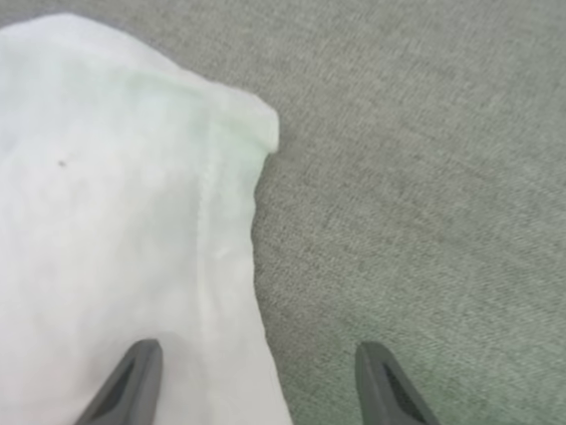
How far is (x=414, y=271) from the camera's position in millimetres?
134

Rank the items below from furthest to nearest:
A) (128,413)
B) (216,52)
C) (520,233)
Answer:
1. (216,52)
2. (520,233)
3. (128,413)

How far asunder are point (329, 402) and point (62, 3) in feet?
0.532

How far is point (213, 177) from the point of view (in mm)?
134

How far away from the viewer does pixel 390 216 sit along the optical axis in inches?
5.57

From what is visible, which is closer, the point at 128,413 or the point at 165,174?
the point at 128,413

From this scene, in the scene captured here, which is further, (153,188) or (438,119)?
(438,119)

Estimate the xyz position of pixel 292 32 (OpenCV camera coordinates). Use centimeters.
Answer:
(0.3, -5.8, 17.4)

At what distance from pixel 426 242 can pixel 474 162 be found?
0.099ft

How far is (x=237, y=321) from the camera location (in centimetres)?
12.1

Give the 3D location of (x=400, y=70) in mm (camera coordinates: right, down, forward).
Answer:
(36, -43, 167)

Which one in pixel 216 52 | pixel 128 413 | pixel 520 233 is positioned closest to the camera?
pixel 128 413

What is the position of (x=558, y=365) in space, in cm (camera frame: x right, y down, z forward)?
(7.0, 3.9, 12.3)

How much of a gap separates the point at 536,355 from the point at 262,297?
0.072 meters

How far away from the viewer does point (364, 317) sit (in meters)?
0.128

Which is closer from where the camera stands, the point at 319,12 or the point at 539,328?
the point at 539,328

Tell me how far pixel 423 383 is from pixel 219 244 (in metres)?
0.063

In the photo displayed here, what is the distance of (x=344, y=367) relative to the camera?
122mm

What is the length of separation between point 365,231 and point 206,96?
0.058 m

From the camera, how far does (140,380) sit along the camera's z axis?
86 millimetres

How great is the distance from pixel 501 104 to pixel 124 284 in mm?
124

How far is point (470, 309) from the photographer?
5.08 inches

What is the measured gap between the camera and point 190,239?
12.7 cm
